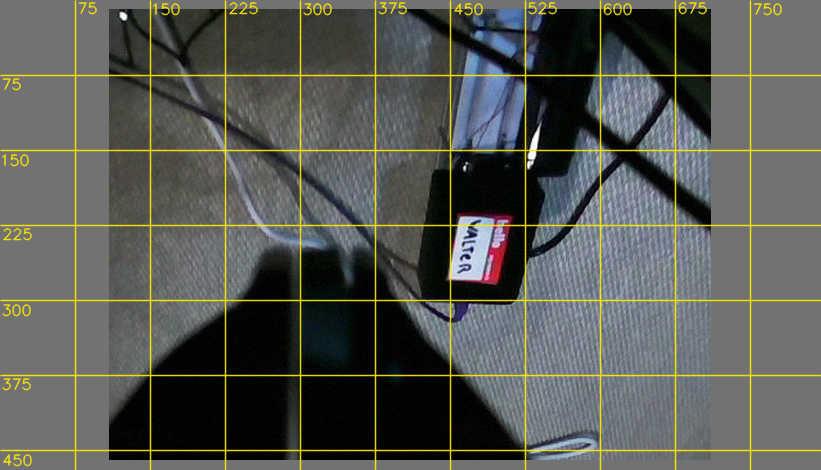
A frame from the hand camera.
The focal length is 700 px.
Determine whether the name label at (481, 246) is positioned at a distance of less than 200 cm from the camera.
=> yes
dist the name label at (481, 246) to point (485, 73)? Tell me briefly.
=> approx 15.8 cm
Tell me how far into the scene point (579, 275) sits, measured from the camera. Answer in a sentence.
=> The camera is 77.3 cm from point (579, 275).
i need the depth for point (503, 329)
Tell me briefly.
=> Maybe 80.3 cm.
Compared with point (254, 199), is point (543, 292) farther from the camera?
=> yes
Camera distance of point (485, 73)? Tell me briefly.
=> About 62.4 cm from the camera.
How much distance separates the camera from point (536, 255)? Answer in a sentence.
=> Point (536, 255) sits about 75.6 cm away.
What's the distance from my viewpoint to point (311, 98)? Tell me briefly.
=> 63.1 cm.
